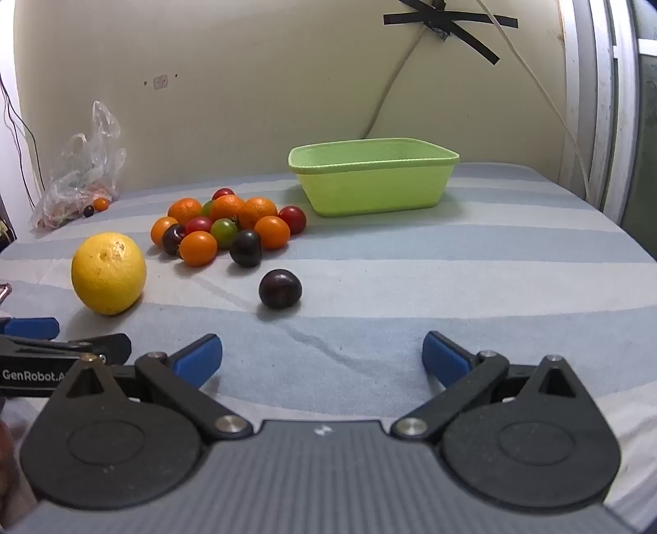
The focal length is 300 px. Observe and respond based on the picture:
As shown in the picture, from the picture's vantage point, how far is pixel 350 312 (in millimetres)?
175

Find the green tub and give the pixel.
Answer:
(372, 181)

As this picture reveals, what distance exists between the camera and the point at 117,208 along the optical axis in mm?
474

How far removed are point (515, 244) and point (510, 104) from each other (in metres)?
0.355

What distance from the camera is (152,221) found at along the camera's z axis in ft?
1.206

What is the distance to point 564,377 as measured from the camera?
6.1cm

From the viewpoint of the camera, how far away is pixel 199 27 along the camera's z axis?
1.275 ft

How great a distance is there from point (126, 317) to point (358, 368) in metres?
0.173

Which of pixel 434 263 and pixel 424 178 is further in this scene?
pixel 424 178

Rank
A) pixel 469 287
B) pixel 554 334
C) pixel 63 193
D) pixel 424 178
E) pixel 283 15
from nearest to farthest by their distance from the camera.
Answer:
pixel 554 334 < pixel 469 287 < pixel 424 178 < pixel 283 15 < pixel 63 193

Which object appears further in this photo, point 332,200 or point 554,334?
point 332,200

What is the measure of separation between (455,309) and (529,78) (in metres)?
0.488

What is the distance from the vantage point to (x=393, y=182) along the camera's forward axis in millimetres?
265

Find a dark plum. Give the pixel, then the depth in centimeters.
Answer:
[280, 288], 17.8 centimeters

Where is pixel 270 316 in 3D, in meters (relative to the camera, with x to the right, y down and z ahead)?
(-0.030, 0.032, 0.180)

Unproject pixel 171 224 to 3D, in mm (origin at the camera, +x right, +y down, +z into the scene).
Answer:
(-147, -38, 272)

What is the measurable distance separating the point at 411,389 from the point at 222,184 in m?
0.462

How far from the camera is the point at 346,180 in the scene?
10.27 inches

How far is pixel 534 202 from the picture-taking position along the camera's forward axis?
11.29 inches
